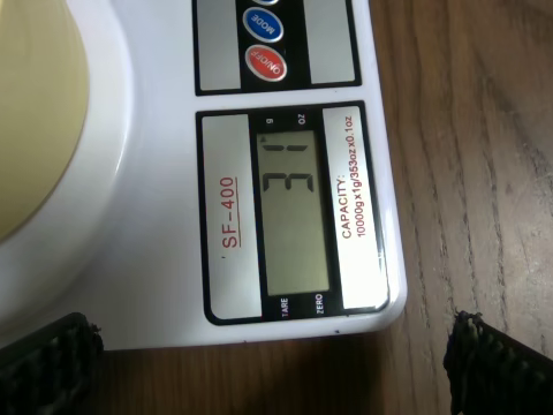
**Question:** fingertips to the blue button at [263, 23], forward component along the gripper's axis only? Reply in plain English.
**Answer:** 2.9 inches along the approach axis.

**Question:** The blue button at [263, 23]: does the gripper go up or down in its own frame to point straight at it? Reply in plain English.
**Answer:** You'd move up.

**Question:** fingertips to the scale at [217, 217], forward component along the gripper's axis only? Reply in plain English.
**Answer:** 1.3 inches along the approach axis.

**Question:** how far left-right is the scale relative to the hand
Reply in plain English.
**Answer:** About 0.7 inches left, I think.

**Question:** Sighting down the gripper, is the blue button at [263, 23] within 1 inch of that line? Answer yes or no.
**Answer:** No

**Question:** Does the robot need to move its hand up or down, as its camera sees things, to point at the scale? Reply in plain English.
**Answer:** The gripper should go up.

